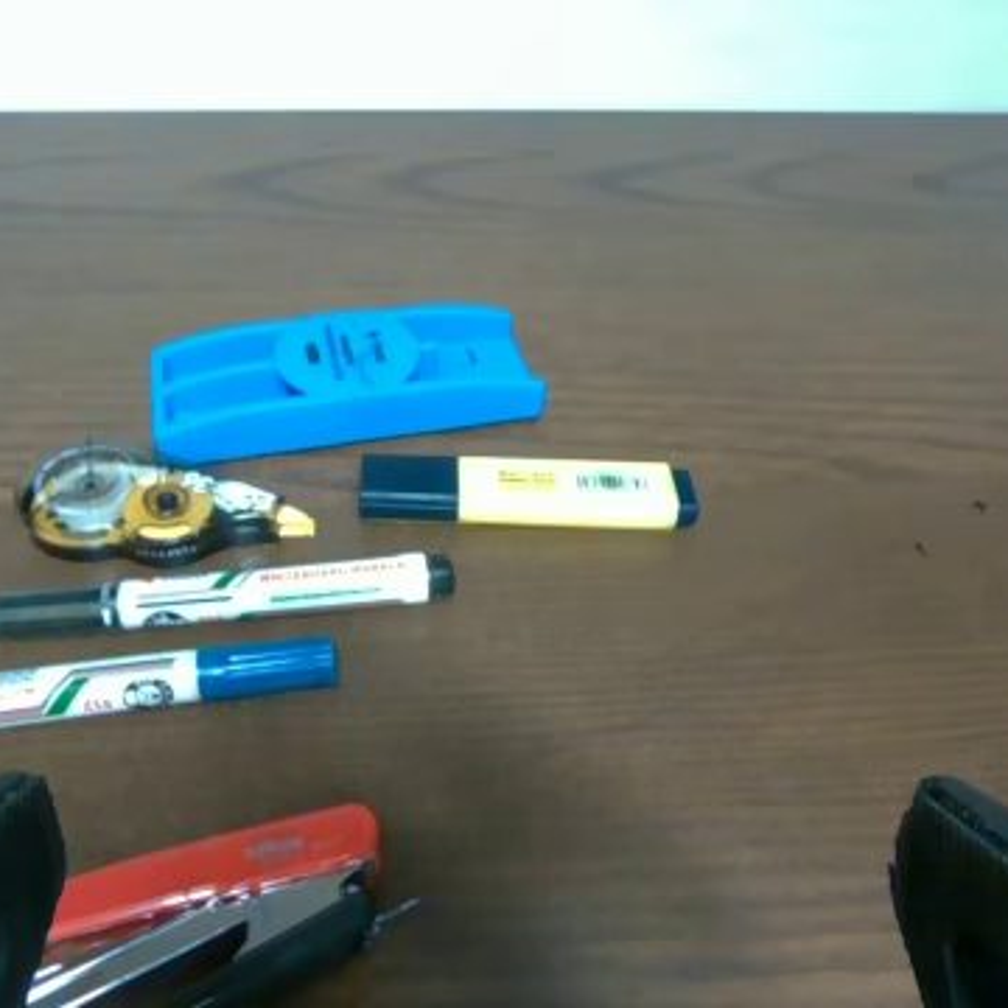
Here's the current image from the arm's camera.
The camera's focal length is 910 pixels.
How long is the moulded blue plastic holder at its longest point (cm)? Tell me briefly.
Answer:
Roughly 14 centimeters at its longest.
